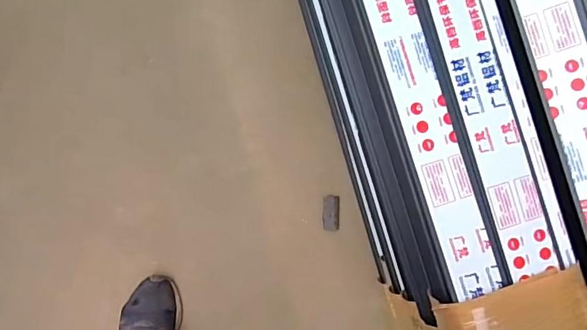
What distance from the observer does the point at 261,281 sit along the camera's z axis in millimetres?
984

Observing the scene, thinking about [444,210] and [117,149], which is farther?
[117,149]

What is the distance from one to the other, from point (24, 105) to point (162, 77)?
0.917 feet

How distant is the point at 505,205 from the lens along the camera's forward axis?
19.74 inches

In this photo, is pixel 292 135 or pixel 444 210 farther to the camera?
pixel 292 135

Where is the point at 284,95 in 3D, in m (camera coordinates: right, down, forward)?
(-0.018, -0.141, 0.970)

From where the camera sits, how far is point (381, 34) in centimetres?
50.0

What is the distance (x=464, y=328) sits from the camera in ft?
1.63

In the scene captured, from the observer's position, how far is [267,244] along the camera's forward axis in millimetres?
987

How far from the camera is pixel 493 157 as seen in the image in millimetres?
501

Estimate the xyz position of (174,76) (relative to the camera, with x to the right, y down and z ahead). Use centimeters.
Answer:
(-24.7, -18.3, 99.3)

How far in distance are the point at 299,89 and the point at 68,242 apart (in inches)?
22.15

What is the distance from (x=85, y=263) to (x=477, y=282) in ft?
2.55

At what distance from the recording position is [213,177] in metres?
0.99

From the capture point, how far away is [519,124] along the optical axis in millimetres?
507

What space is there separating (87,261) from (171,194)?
0.21 metres

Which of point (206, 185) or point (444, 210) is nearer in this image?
point (444, 210)

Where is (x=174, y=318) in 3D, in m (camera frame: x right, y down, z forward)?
(-0.234, 0.301, 0.940)

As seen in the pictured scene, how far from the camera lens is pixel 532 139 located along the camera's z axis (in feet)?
1.67

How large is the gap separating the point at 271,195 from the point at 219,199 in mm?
108

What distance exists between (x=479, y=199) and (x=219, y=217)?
1.979ft
